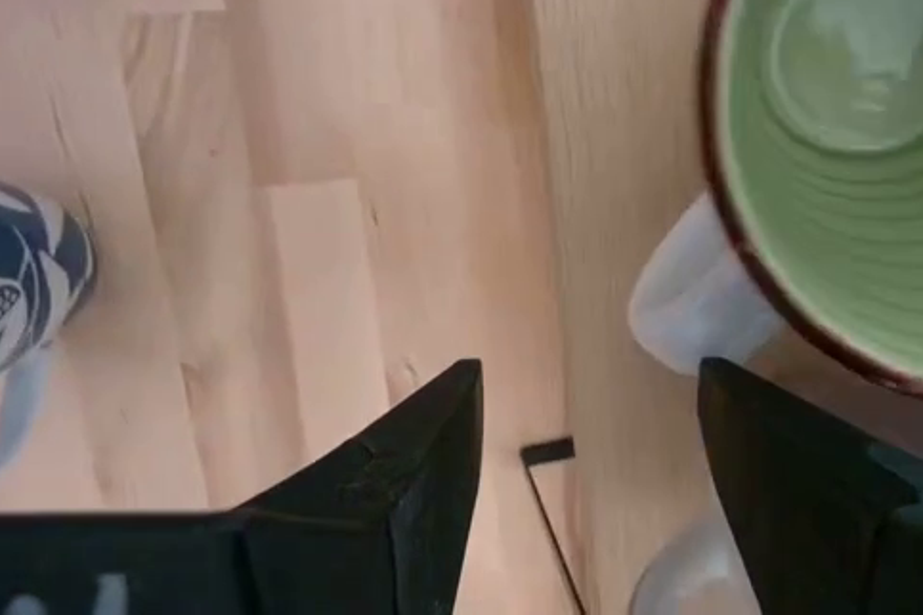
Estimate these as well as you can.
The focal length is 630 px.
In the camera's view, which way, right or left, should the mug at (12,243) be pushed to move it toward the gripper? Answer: Right
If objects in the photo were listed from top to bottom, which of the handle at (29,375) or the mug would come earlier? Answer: The mug
